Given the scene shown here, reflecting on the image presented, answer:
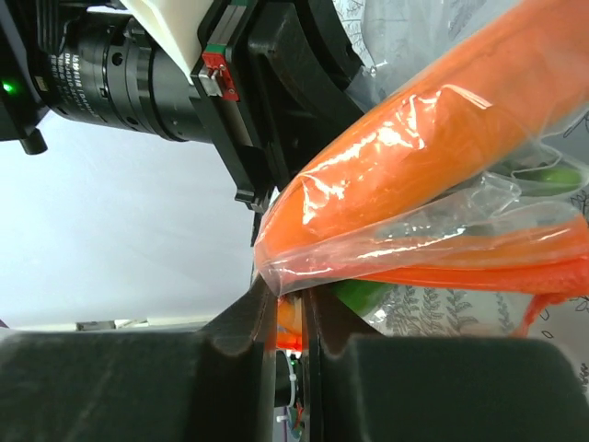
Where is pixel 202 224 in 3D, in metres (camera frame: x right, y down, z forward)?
(-0.165, -0.001, 0.645)

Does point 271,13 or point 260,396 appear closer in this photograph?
point 260,396

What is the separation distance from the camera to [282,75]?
0.396 ft

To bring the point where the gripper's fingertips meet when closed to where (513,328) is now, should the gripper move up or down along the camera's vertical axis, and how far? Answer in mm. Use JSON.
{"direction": "down", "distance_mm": 25}

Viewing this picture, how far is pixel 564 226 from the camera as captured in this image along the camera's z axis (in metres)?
0.100

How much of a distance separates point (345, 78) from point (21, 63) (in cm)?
14.7

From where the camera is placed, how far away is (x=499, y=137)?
0.309 ft

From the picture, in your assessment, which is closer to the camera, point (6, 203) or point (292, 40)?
point (292, 40)

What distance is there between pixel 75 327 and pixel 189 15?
782 millimetres

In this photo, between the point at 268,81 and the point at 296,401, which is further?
the point at 296,401

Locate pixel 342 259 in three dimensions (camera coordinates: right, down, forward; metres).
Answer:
(0.013, 0.010, 0.101)

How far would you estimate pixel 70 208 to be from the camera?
1.863 ft

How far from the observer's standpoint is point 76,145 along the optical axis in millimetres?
514

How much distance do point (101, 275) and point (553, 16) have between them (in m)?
0.717

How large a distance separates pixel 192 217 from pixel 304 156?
492 millimetres

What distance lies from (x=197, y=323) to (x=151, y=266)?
0.615ft

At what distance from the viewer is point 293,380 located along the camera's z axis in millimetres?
403

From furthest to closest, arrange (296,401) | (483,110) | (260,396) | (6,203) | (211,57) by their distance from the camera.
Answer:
(6,203), (296,401), (211,57), (483,110), (260,396)

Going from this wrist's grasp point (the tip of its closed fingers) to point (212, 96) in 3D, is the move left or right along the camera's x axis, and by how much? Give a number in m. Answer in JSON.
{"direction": "left", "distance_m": 0.028}

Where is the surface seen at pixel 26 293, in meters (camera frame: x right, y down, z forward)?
(-0.480, 0.122, 0.639)

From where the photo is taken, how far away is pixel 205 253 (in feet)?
2.246

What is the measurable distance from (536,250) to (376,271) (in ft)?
0.146

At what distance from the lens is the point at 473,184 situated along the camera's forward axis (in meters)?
0.104

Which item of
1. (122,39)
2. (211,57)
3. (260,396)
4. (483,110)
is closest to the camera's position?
(260,396)

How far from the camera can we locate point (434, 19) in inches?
7.89

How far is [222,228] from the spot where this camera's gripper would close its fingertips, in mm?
529

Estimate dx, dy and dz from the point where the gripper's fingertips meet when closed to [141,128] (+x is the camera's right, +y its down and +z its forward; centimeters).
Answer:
(-7.6, -6.8, 3.2)
